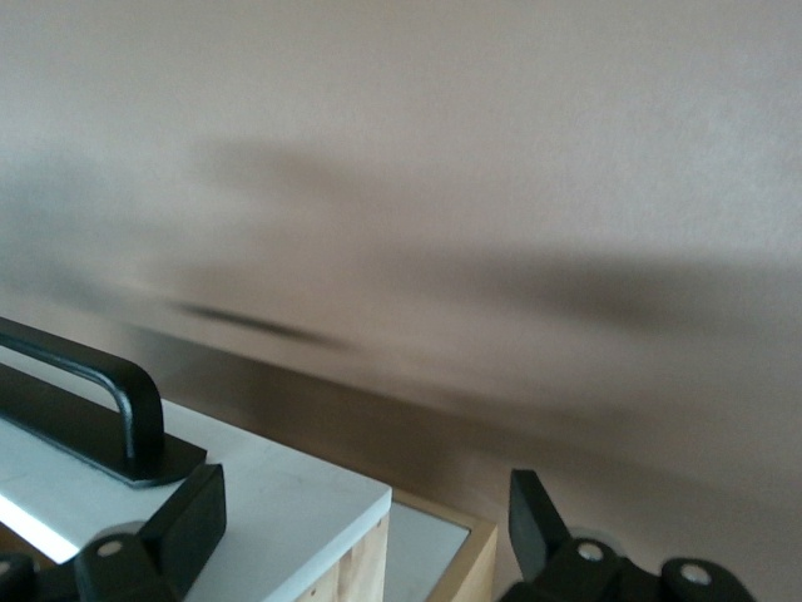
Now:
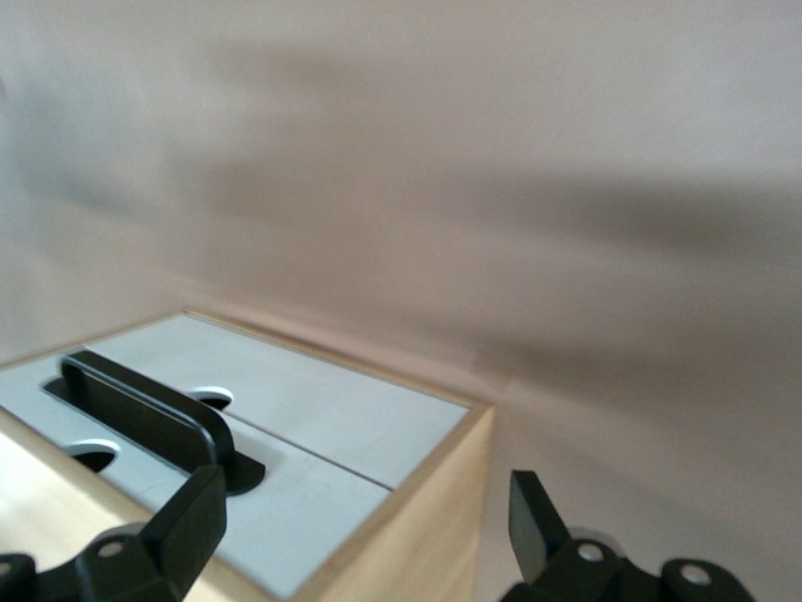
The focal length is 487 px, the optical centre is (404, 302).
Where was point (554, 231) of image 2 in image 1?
[564, 329]
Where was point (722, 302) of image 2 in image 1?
[770, 417]
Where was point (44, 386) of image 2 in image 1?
out of view
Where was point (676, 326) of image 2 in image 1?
[715, 444]
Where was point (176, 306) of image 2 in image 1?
hidden
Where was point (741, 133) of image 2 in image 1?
[778, 225]
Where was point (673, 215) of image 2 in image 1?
[704, 314]
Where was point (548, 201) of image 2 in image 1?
[556, 295]
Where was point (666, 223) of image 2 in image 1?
[696, 324]
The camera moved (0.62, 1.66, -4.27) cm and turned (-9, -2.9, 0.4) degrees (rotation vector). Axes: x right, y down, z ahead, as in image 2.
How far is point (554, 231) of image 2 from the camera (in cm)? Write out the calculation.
Same point in image 1: (564, 329)
Lens distortion: small
With the camera's turn undone = (564, 329) rotated by (9, 2.9, -0.4) degrees = (592, 251)
Parallax in x = 592 - 554 = 38 px
Pixels from centre = 592 - 404 = 188 px
Depth = (focal length * move right - pixels from centre * move ahead) / parallax = (487 * 0.62 - 188 * (-4.27)) / 38 = (301.94 - (-802.76)) / 38 = 1104.7 / 38 = 29.1 cm
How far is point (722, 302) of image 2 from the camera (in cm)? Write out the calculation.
Same point in image 1: (770, 417)
Lens distortion: small
With the camera's turn undone = (770, 417) rotated by (9, 2.9, -0.4) degrees = (801, 339)
Parallax in x = 801 - 722 = 79 px
Pixels from centre = 801 - 404 = 397 px
Depth = (focal length * move right - pixels from centre * move ahead) / parallax = (487 * 0.62 - 397 * (-4.27)) / 79 = (301.94 - (-1695.19)) / 79 = 1997.13 / 79 = 25.3 cm
